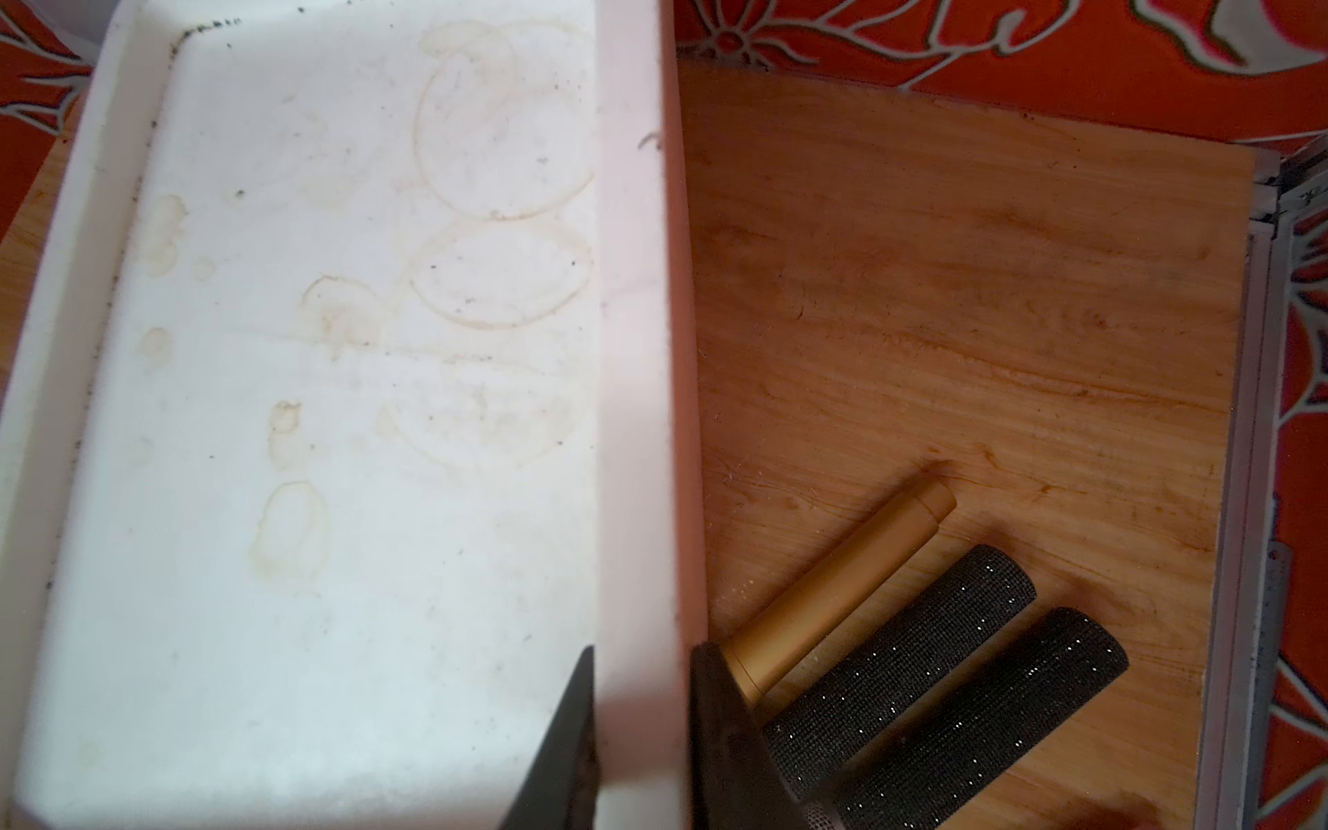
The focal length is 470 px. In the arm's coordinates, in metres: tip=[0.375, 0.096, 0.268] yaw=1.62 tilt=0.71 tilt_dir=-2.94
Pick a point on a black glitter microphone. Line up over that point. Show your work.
Black glitter microphone: pixel (915, 649)
Going straight down, the gripper lands at: (655, 673)
Offset right in the picture ~ 0.137 m
Offset up in the picture ~ -0.040 m (measured parallel to the ground, though from here the point appears above the landing spot)
Picture right, in the arm's axes = (cos(yaw), sin(yaw)) = (cos(1.62), sin(1.62)) = (-0.049, 0.999)
Picture up, in the arm's axes = (-sin(yaw), cos(yaw)) = (-0.999, -0.049)
Move = offset right * picture right + offset up * picture up = 0.137 * (-0.049, 0.999) + (-0.040) * (-0.999, -0.049) = (0.033, 0.139) m
Target = tip + move = (0.375, 0.096) + (0.033, 0.139) = (0.408, 0.235) m
Distance to move = sqrt(0.033**2 + 0.139**2) = 0.143 m
Lined up before the move (within 0.02 m)? 0.143 >= 0.02, so no
